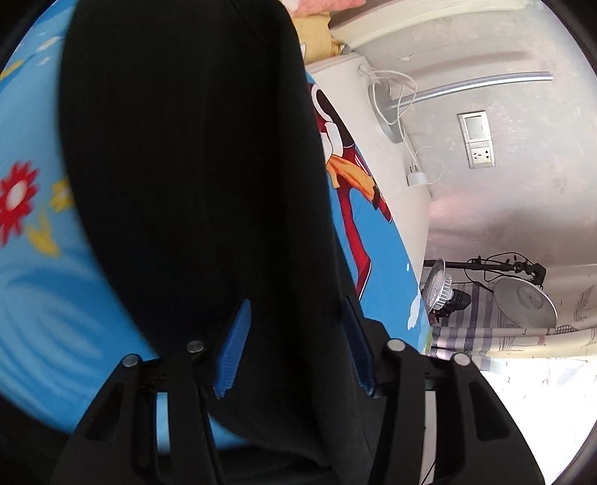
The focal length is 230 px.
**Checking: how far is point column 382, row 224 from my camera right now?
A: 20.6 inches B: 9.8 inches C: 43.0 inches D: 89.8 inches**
B

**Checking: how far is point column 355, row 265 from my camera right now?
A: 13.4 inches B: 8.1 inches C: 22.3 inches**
B

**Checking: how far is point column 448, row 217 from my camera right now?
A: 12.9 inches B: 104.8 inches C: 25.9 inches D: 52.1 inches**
C

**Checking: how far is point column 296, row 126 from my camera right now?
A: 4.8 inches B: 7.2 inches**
A

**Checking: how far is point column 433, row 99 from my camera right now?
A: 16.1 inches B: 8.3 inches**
A

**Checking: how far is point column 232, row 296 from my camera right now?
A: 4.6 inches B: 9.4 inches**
A

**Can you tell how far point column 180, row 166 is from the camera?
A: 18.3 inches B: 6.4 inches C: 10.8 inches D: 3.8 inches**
D

